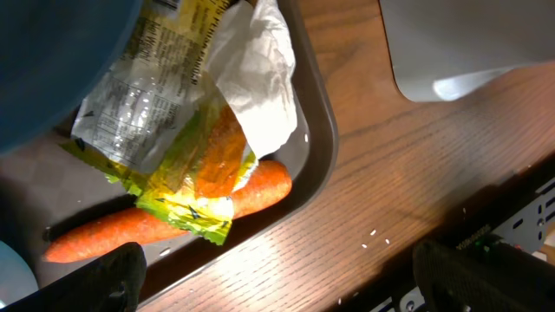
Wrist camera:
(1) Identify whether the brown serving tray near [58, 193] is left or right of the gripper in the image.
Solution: left
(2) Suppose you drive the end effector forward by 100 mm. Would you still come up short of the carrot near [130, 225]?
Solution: no
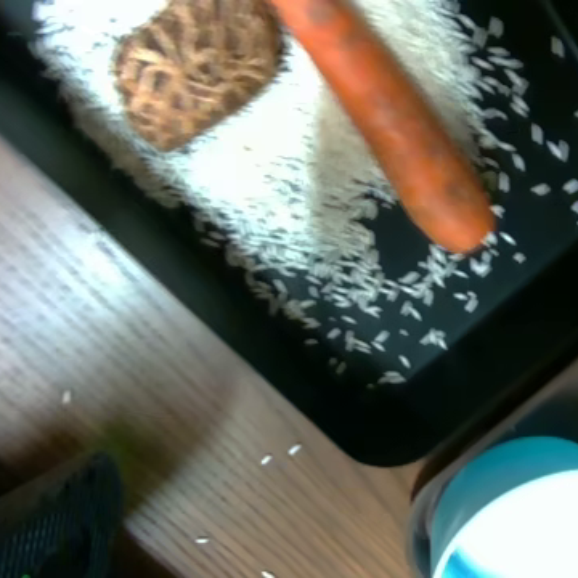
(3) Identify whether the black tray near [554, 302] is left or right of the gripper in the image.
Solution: right
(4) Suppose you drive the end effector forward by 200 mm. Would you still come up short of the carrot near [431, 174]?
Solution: no
